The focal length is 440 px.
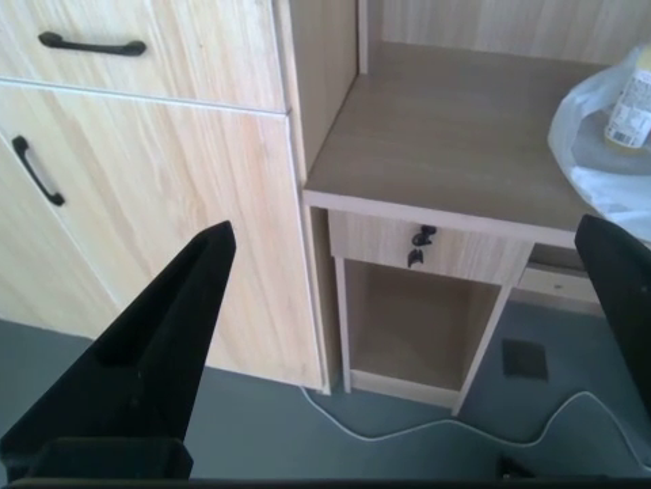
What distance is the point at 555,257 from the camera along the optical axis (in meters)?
0.613

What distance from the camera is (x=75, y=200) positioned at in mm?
749

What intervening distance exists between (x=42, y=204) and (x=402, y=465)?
879 millimetres

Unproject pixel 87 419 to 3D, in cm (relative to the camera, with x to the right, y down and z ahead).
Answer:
(-3.8, 2.8, 7.5)

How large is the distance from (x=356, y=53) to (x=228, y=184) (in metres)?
0.329

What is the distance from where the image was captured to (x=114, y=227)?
77.7 cm

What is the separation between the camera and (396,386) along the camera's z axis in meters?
1.025

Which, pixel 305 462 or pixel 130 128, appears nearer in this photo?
pixel 130 128

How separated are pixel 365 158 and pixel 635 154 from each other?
15.56 inches

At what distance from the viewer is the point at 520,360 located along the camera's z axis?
110.2 centimetres

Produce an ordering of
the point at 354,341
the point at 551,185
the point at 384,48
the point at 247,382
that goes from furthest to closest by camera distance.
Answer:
the point at 247,382 > the point at 354,341 > the point at 384,48 > the point at 551,185

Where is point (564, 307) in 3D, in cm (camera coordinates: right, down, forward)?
(67.1, 17.8, 119.3)

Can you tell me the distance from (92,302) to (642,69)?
1072 millimetres

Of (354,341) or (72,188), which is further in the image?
(354,341)

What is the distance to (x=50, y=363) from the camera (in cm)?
117.2

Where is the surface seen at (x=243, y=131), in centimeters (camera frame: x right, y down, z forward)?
(-10.0, -13.9, 56.6)

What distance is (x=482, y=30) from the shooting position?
0.807m

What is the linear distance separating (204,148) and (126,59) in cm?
13.0

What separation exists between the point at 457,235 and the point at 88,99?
1.673 feet

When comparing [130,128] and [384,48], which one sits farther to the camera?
[384,48]

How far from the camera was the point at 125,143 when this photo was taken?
24.83 inches

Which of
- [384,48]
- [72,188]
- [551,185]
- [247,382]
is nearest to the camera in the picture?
[551,185]

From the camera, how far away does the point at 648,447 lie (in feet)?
3.169
